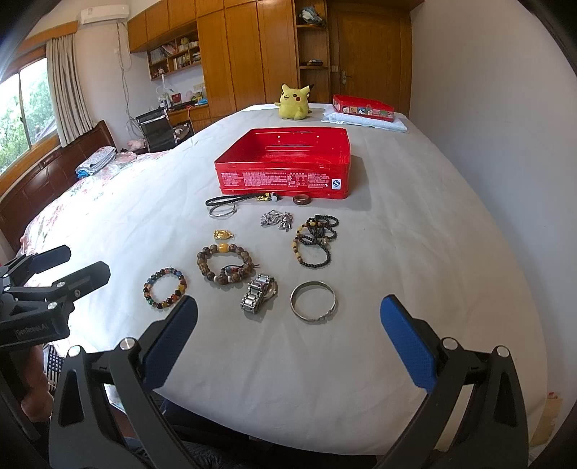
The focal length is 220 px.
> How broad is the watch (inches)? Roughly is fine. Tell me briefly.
Around 1 in across.
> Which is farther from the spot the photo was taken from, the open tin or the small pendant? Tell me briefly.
Looks like the open tin.
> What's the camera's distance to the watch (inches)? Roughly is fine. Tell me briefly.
I'd estimate 9 in.
